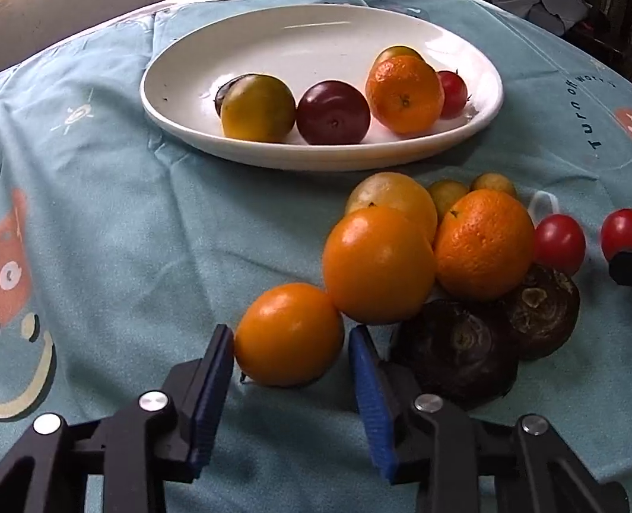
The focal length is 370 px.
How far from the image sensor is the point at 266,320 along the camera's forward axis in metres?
0.11

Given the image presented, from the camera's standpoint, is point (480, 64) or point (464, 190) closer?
point (464, 190)

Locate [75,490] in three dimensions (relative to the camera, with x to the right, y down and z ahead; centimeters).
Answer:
(-5.2, 5.3, 5.5)

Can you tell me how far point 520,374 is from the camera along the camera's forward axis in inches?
4.96

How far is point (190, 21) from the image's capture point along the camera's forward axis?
37.2 centimetres

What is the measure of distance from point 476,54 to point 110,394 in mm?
312

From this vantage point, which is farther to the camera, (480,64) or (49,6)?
(49,6)

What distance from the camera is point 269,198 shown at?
17.9 centimetres

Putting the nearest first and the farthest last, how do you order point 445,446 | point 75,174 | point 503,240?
point 445,446, point 503,240, point 75,174

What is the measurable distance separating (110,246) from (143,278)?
29 millimetres

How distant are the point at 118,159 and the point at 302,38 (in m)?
0.20

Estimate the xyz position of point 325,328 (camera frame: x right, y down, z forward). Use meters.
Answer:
(0.003, 0.022, 0.112)

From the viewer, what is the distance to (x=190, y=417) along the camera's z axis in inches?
2.88

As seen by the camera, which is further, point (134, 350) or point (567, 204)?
point (567, 204)

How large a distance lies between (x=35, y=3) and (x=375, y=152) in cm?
101.9

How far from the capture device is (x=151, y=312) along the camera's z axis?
13.6cm

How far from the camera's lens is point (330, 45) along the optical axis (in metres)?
0.29

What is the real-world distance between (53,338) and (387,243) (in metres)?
0.13

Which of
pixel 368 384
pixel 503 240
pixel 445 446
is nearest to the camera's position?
pixel 445 446

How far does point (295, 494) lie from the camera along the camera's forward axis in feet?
0.34

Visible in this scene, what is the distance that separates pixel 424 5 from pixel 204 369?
0.45 m

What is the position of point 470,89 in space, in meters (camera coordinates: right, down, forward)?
(0.113, -0.117, 0.224)

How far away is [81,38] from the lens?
15.14 inches
